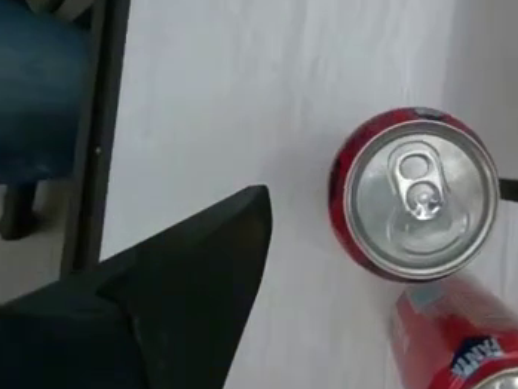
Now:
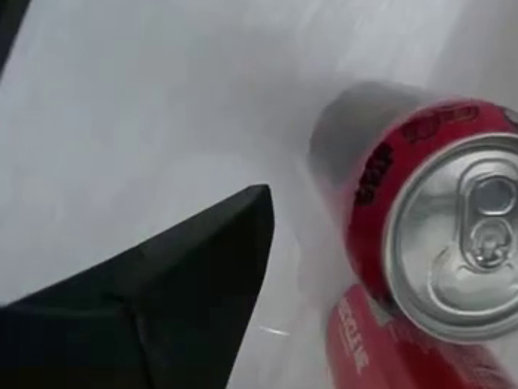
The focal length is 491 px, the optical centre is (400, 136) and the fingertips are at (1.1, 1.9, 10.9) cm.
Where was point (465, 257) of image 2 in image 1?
[410, 215]
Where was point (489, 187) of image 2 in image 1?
[410, 162]
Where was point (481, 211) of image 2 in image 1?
[409, 180]
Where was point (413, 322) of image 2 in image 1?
[392, 272]
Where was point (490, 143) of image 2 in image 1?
[403, 132]
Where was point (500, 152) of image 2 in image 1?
[415, 136]
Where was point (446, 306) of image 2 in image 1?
[410, 255]
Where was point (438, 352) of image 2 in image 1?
[451, 311]
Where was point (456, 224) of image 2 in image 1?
[395, 194]
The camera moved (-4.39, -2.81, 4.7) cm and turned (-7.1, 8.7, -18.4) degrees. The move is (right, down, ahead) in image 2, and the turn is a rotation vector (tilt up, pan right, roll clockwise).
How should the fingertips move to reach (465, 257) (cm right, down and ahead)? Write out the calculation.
Same point in image 1: (410, 215)
Lens distortion: small
With the camera's turn undone = (410, 215) rotated by (7.1, -8.7, 18.4) degrees = (321, 142)
Shift in x = 321 − 465 = -144 px
Pixels from centre = 321 − 400 = -79 px
Depth = (focal length × move right − pixels from centre × move ahead) ÷ shift = (491 × (-4.39) − (-79) × 4.7) ÷ (-144) = (-2155.49 − (-371.3)) ÷ (-144) = -1784.19 ÷ (-144) = 12.4 cm
Right of the camera = (x − centre x) × depth ÷ focal length = (465 − 400) × 12.4 ÷ 491 = 1.6 cm
Down from the camera = (y − centre y) × depth ÷ focal length = (257 − 136) × 12.4 ÷ 491 = 3.1 cm
Offset = (right, down, depth) − fingertips = (1.6, 3.1, 12.4) − (1.1, 1.9, 10.9) = (0.5, 1.2, 1.5) cm
Between the fingers? maybe
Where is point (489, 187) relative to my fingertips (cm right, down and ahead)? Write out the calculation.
Same point in image 1: (410, 162)
Lens distortion: small
With the camera's turn undone = (410, 162) rotated by (7.1, -8.7, 18.4) degrees = (337, 92)
Shift in x = 337 − 489 = -152 px
Pixels from centre = 337 − 400 = -63 px
Depth = (focal length × move right − pixels from centre × move ahead) ÷ shift = (491 × (-4.39) − (-63) × 4.7) ÷ (-152) = (-2155.49 − (-296.1)) ÷ (-152) = -1859.39 ÷ (-152) = 12.2 cm
Right of the camera = (x − centre x) × depth ÷ focal length = (489 − 400) × 12.2 ÷ 491 = 2.2 cm
Down from the camera = (y − centre y) × depth ÷ focal length = (187 − 136) × 12.2 ÷ 491 = 1.3 cm
Offset = (right, down, depth) − fingertips = (2.2, 1.3, 12.2) − (1.1, 1.9, 10.9) = (1.1, -0.6, 1.3) cm
Between the fingers? maybe
